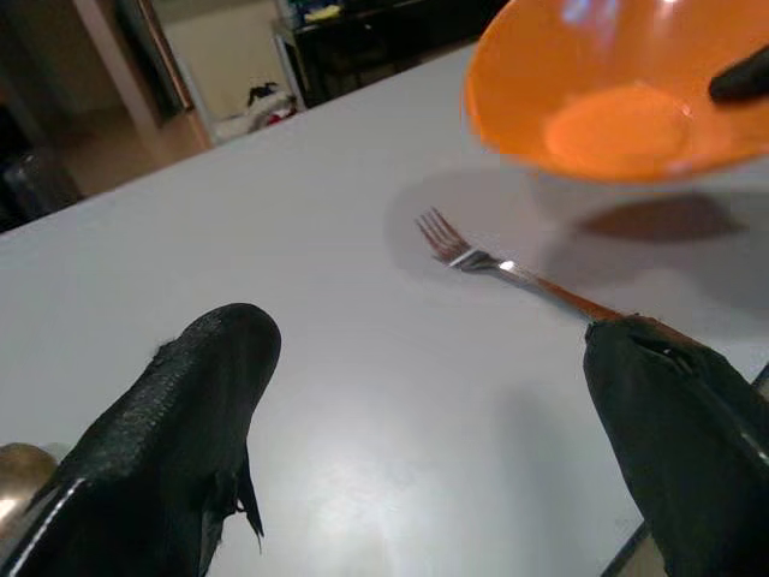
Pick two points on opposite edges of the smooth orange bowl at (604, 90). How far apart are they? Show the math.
Physical span ≈ 14.0 cm
Endpoints: (465, 90), (707, 90)
Apparent span = 707 - 465 = 242 px
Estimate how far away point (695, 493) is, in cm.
6.7
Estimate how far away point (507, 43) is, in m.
0.31
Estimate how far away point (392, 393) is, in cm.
25.0
